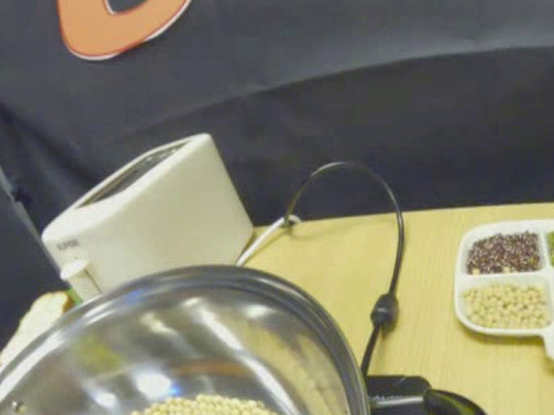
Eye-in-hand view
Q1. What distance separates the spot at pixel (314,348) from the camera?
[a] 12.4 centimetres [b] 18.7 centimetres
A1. [b] 18.7 centimetres

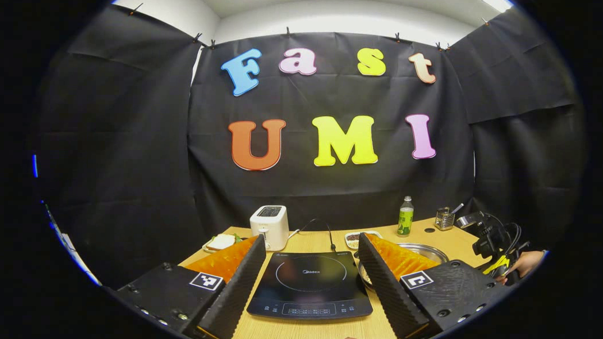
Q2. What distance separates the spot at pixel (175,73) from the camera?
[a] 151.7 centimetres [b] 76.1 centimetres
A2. [b] 76.1 centimetres

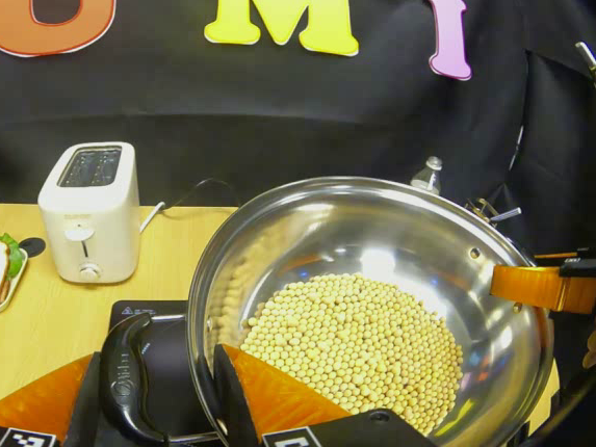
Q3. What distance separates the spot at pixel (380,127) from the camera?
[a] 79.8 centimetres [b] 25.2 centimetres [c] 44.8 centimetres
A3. [a] 79.8 centimetres

